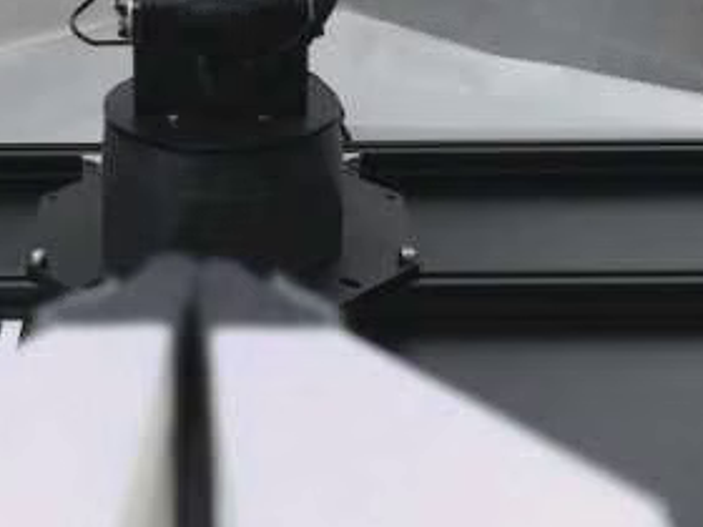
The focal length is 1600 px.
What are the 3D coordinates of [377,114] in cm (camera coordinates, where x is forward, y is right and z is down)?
(102.1, 1.6, -9.5)

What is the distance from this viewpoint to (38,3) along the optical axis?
3.519 ft

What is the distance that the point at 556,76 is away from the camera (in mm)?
1089

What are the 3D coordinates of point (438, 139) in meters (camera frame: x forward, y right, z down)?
(0.987, 0.052, -0.076)

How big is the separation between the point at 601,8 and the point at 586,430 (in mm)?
477

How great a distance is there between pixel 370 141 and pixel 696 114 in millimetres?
228

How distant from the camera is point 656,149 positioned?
948 millimetres

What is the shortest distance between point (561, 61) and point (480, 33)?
0.191ft

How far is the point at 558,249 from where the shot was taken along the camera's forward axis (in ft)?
2.817

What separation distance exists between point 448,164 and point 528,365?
0.217 metres

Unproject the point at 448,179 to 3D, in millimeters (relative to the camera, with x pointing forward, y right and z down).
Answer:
(931, 55, -48)

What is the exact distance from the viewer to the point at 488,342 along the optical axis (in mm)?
762

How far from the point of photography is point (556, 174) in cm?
94.0

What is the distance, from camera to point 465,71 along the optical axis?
1087mm

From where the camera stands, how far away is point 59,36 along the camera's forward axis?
3.572 feet

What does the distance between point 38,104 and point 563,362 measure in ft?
1.364

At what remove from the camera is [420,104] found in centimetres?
103.6

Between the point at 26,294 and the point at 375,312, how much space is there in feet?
0.555
